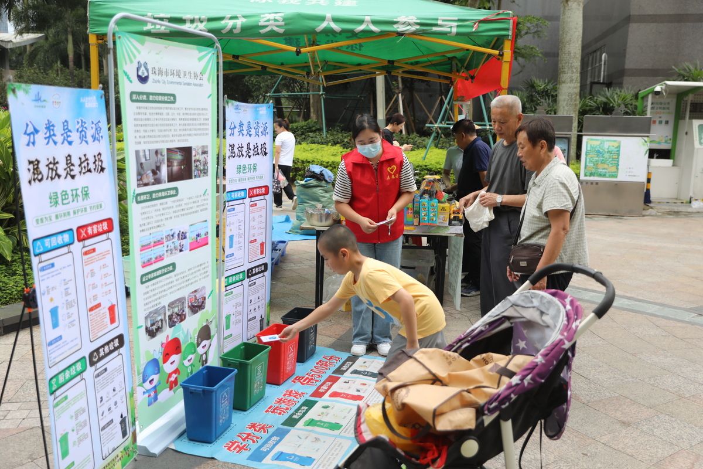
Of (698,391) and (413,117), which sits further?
(413,117)

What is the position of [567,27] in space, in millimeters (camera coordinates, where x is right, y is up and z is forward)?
(4776, 4569, 12031)

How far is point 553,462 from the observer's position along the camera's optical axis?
289 cm

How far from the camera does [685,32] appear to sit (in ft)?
52.2

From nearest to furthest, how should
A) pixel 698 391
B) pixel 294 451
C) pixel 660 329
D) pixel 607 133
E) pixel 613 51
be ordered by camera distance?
1. pixel 294 451
2. pixel 698 391
3. pixel 660 329
4. pixel 607 133
5. pixel 613 51

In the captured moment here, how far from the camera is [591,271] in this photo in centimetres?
228

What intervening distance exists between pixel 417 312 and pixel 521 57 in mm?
17770

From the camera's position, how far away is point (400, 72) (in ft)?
24.7

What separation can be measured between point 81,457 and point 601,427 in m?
2.82

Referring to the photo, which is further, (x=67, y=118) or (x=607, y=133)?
(x=607, y=133)

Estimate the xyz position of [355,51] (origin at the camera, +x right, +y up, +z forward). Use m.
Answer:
(0.05, 2.21, 6.61)

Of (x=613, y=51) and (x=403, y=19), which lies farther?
(x=613, y=51)

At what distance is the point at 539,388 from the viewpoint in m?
2.07

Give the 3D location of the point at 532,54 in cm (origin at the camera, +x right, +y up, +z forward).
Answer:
(597, 594, 1797)

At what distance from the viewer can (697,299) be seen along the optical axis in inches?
232

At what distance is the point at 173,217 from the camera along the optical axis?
2.88 meters

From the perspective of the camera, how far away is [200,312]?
3.22 m

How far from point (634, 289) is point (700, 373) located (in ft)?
7.38

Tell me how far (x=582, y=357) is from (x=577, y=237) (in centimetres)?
163

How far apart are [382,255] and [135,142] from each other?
2216 millimetres

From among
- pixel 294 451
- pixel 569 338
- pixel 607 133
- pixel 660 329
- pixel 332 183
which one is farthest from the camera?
pixel 607 133

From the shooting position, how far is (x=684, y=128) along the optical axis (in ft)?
39.7

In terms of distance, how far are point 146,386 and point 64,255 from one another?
3.19ft
